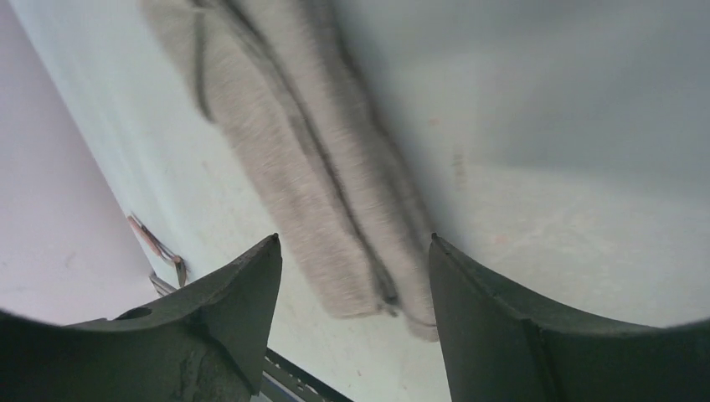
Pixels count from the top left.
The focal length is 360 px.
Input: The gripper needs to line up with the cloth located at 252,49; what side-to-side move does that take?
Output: For the cloth located at 252,49: 6.0 cm left.
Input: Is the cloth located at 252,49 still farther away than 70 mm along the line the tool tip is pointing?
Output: Yes
